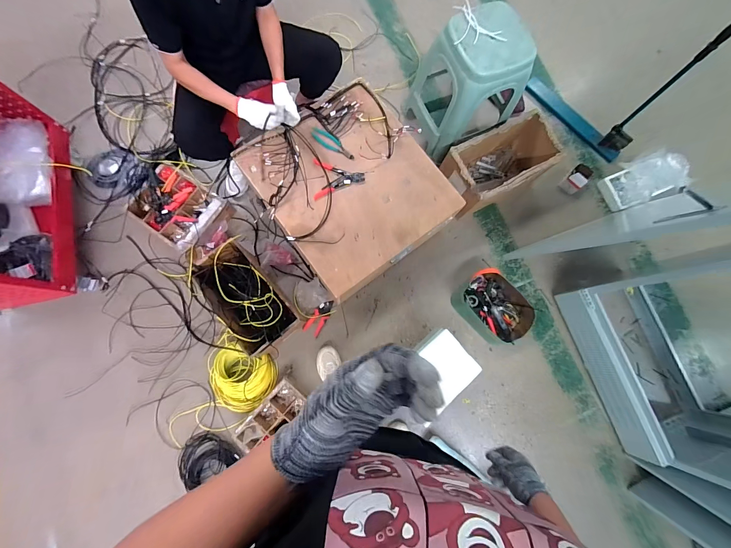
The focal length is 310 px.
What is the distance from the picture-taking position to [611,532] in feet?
4.176

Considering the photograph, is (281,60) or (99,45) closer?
(281,60)

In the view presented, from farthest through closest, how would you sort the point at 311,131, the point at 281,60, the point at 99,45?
the point at 99,45 → the point at 311,131 → the point at 281,60

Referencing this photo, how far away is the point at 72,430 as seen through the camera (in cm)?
122.3

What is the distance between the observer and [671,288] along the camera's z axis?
1.460 meters

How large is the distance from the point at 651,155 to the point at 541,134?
579mm

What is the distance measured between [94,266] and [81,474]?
2.685 feet

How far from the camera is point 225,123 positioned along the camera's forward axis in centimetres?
128.0

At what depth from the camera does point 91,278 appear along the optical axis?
1.238 meters

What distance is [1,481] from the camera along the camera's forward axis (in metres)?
1.135

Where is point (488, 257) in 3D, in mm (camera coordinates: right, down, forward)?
(564, -77, 1437)

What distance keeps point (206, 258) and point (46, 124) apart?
848 mm

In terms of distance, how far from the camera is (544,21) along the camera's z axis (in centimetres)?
175.8

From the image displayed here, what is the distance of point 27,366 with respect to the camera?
119.9 cm

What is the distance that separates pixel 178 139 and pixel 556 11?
202.9cm

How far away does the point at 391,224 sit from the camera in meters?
1.124

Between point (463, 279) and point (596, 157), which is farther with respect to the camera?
point (596, 157)

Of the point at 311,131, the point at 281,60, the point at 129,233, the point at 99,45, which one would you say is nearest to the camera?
the point at 281,60

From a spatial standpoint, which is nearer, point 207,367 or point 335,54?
point 335,54

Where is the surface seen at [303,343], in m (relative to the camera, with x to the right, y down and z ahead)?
(-0.260, 0.290, 1.310)

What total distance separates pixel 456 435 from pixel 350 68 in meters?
1.755

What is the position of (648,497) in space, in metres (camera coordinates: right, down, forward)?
(1.135, 0.898, 1.254)

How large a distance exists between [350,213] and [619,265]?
132.3 cm
